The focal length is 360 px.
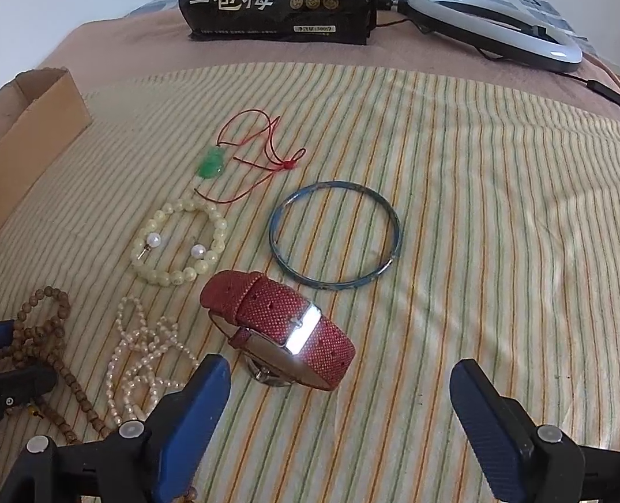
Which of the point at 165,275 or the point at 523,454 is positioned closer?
the point at 523,454

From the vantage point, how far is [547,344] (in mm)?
146

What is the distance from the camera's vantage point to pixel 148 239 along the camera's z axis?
0.642 ft

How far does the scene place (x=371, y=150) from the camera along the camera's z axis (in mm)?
225

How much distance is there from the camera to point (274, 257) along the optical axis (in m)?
0.185

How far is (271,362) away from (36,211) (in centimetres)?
24.4

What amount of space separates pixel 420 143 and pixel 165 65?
30.6cm

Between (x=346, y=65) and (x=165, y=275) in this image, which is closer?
(x=165, y=275)

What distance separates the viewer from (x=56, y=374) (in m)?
0.154

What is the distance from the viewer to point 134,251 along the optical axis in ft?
0.633

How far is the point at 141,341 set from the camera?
0.164 metres

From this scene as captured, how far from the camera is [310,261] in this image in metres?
0.183

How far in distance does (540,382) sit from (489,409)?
0.312 feet

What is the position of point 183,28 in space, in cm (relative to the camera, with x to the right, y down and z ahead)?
(-19.0, -32.5, 42.1)

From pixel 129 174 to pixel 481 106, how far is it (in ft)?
0.927

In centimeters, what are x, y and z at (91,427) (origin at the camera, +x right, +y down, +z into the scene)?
(-11.3, 8.7, 14.0)

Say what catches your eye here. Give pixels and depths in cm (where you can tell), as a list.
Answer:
- red watch (276, 325): 11.3 cm
- striped cloth (507, 210): 19.3 cm
- blue bangle (334, 238)
- red cord (210, 166)

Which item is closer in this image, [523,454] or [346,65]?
[523,454]
